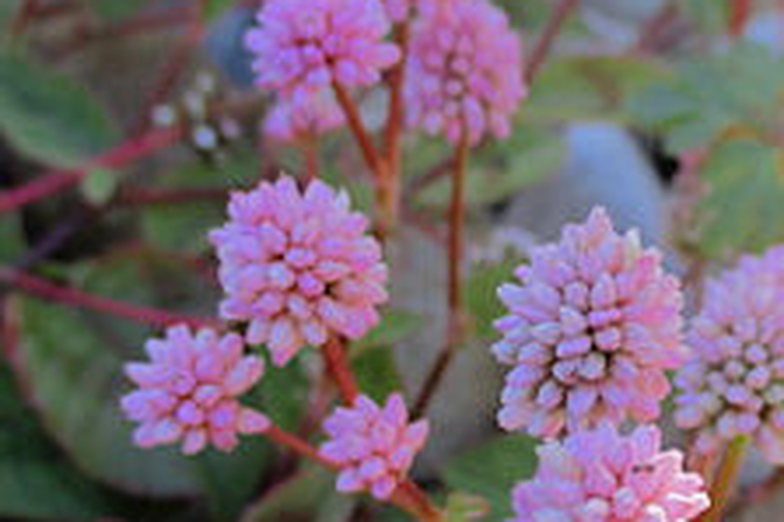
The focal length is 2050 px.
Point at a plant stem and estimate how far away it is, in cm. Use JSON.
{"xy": [449, 282], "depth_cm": 14.4}
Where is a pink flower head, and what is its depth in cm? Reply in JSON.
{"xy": [586, 331], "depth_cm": 10.5}
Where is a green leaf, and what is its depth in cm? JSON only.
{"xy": [99, 376], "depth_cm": 15.8}
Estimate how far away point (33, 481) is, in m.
0.157
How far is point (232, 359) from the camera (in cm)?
11.2
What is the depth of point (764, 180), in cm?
15.9
